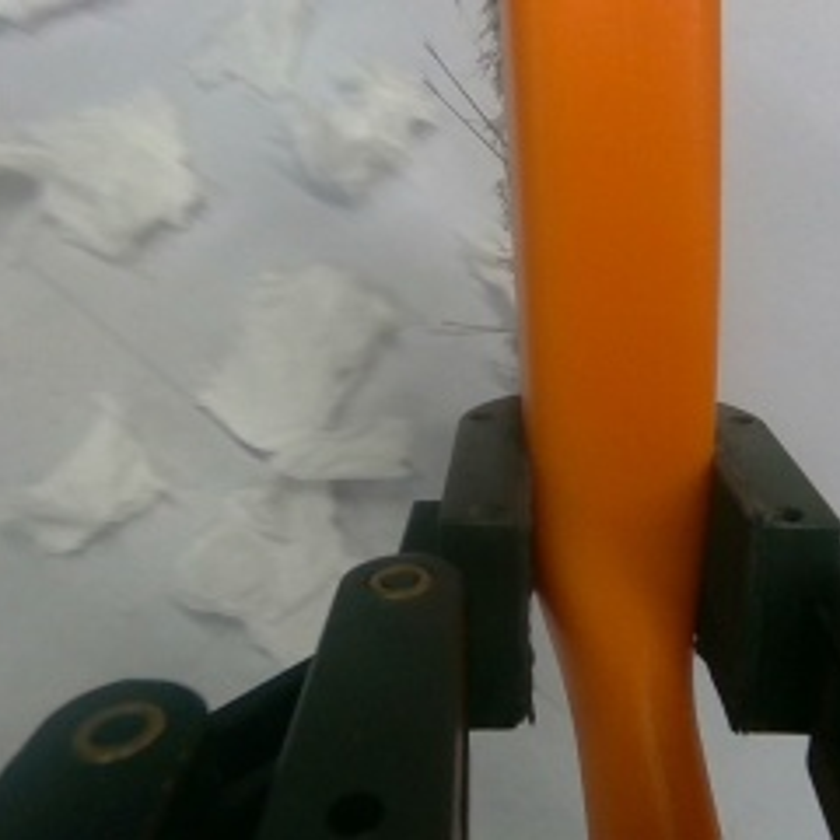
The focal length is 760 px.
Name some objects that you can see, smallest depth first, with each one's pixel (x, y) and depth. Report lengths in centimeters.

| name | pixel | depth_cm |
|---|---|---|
| white paper scrap | [274, 558] | 19.4 |
| white paper scrap | [110, 477] | 19.9 |
| white paper scrap | [379, 449] | 20.9 |
| white paper scrap | [306, 341] | 21.4 |
| white paper scrap | [348, 148] | 23.9 |

